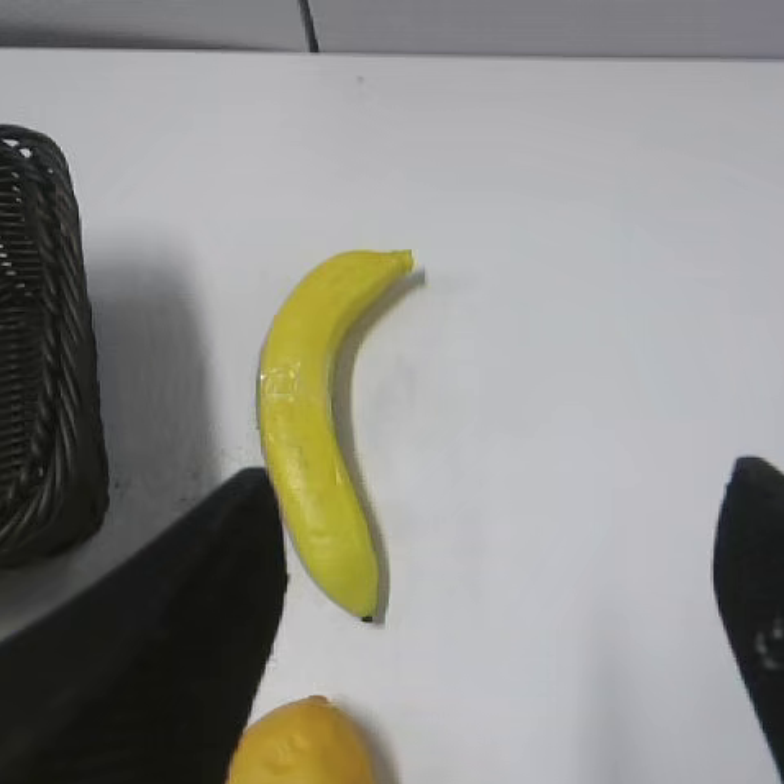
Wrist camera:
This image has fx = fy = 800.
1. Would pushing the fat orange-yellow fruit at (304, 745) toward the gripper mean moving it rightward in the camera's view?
yes
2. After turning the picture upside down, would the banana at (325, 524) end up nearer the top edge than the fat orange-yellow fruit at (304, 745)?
no
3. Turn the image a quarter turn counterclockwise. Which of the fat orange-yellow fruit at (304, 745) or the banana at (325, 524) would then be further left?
the banana
